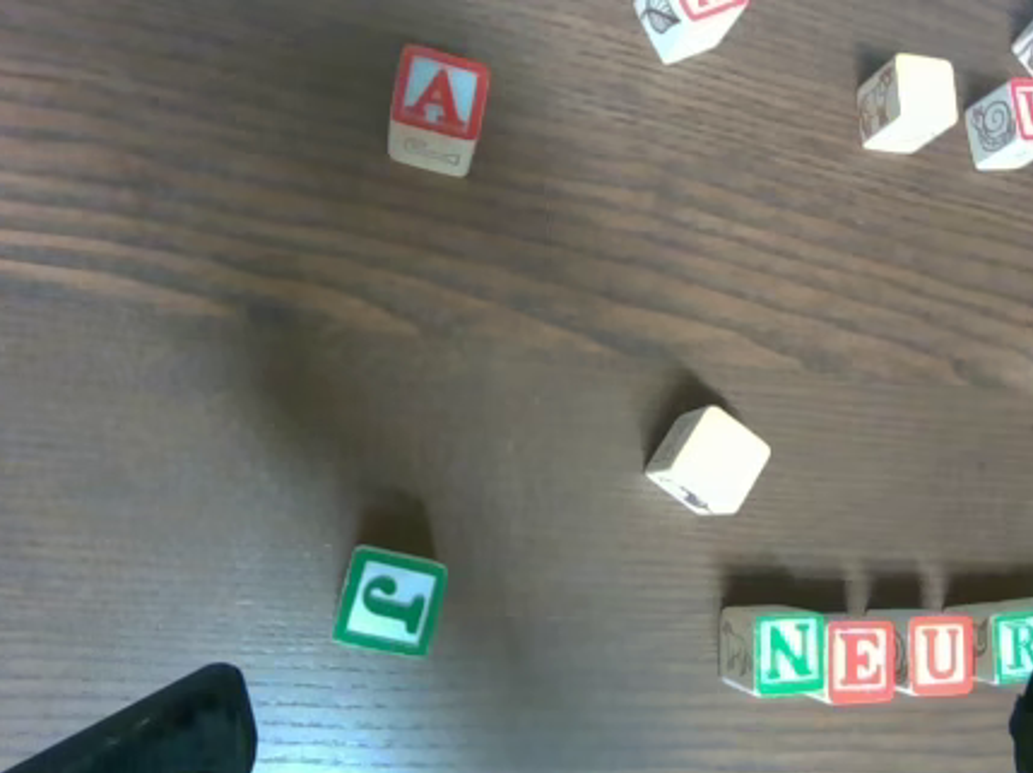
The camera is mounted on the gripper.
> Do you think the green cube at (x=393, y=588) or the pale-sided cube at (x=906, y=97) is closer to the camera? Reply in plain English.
Of the green cube at (x=393, y=588) and the pale-sided cube at (x=906, y=97), nearest the camera position is the green cube.
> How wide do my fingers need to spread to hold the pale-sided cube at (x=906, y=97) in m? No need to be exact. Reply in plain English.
Width-wise, the pale-sided cube at (x=906, y=97) comes in at 0.04 m.
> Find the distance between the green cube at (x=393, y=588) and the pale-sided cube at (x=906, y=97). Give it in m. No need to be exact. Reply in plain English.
The green cube at (x=393, y=588) and the pale-sided cube at (x=906, y=97) are 0.29 m apart.
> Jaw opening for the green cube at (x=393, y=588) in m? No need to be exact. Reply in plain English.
The real-world width of the green cube at (x=393, y=588) is close to 0.03 m.
